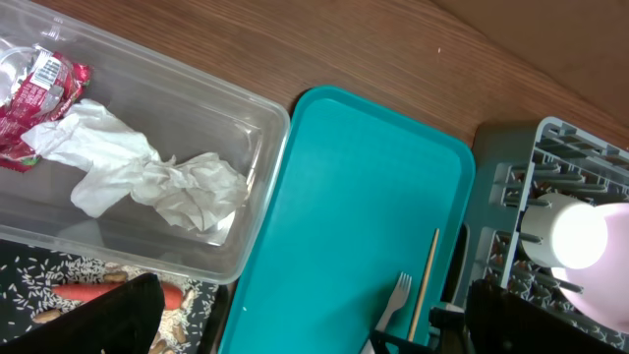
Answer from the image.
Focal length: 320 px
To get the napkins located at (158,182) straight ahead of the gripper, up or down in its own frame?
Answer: It's down.
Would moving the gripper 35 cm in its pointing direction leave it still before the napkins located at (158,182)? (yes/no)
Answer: No.
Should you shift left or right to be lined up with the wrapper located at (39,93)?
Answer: I'd say left.
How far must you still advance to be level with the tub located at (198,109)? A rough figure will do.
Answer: Around 31 cm forward.
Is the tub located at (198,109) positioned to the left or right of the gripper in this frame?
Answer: Pretty sure it's left.
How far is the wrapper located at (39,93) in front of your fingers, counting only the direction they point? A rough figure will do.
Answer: 23 cm.
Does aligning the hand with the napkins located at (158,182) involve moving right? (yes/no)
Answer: No.
